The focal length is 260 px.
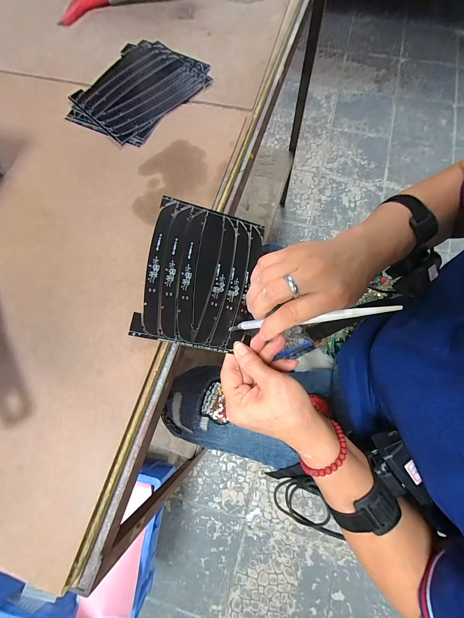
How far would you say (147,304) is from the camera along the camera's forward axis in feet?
0.832

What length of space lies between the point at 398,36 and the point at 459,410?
78.53 inches

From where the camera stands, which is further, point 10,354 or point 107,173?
point 107,173

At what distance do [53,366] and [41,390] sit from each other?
0.024 metres

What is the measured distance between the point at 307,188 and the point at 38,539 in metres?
1.372

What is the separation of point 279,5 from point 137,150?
1.106ft

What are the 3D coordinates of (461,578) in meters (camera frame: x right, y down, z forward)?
(0.174, 0.206, 0.180)

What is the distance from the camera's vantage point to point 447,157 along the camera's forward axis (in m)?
1.240

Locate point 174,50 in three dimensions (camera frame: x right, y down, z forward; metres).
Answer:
(-0.086, -0.374, 0.409)

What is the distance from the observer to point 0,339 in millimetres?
255

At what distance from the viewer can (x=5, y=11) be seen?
44.4 cm

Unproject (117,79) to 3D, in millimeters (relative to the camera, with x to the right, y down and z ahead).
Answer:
(-163, -318, 389)

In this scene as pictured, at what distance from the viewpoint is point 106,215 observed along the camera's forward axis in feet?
1.021

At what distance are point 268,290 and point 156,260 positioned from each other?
125 millimetres

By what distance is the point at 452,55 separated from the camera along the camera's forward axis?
1367 mm

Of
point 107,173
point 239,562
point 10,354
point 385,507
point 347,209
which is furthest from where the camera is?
point 347,209

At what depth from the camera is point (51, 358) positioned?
0.248m

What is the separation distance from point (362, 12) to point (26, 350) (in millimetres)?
2112

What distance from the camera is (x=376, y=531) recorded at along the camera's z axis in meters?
0.218

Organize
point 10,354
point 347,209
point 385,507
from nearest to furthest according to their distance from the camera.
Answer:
point 385,507
point 10,354
point 347,209

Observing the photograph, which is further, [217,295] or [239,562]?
[239,562]

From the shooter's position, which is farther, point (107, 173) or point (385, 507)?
point (107, 173)

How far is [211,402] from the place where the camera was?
1.411 ft
